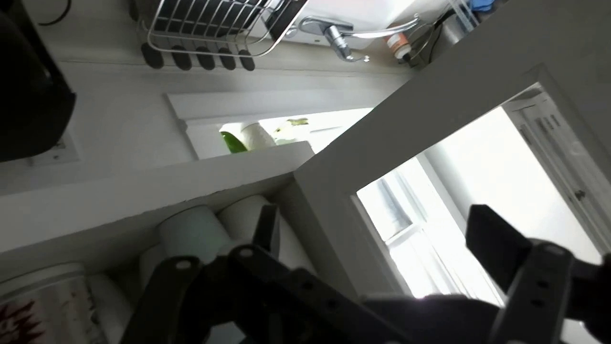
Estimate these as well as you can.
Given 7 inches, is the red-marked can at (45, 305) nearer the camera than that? no
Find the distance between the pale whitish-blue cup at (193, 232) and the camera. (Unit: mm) around 337 millimeters
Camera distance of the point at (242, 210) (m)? around 0.417 meters
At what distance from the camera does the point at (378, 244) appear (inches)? around 13.9 inches
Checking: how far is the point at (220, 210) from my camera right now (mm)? around 424 millimeters
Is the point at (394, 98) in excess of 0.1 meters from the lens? yes
